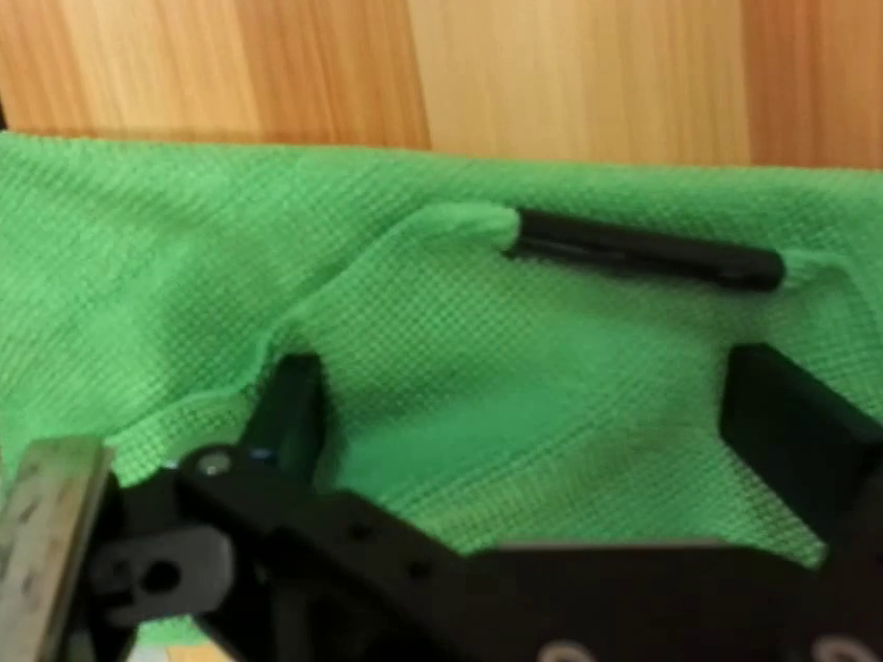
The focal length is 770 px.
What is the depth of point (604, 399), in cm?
15.8
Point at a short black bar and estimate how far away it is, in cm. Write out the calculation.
Pixel: (645, 250)
Edges: (519, 232), (784, 273)
Span in pixels = sqrt((784 - 519)**2 + (273 - 232)**2) = 268 px
Actual span ~ 5.2 cm
Depth = focal length * actual span / span in pixels = 770 * 5.2 / 268 = 14.9 cm
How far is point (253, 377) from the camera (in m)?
0.15
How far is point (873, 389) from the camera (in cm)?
15.8
